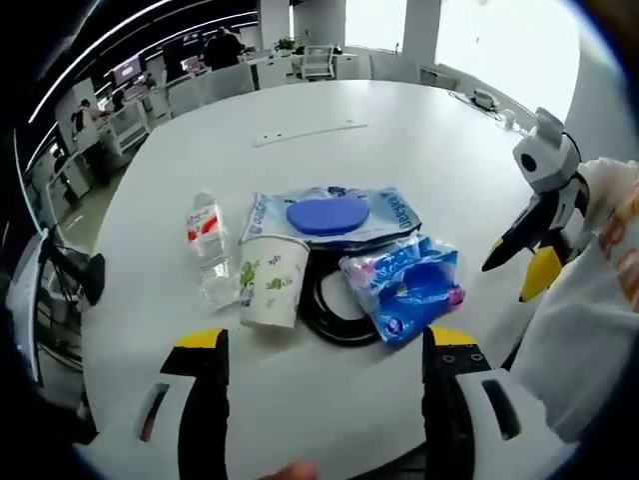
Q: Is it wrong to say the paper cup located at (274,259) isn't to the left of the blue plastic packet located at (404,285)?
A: yes
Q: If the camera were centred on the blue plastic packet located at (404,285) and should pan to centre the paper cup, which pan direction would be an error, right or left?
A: right
